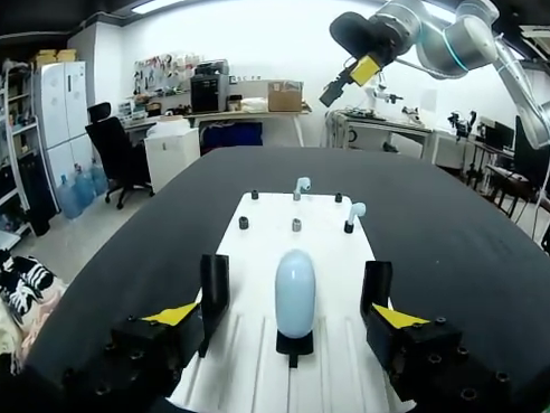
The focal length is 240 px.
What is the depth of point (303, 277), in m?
0.123
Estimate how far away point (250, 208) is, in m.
0.312
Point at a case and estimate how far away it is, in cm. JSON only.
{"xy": [296, 274], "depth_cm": 12.4}
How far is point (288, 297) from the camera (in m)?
0.120
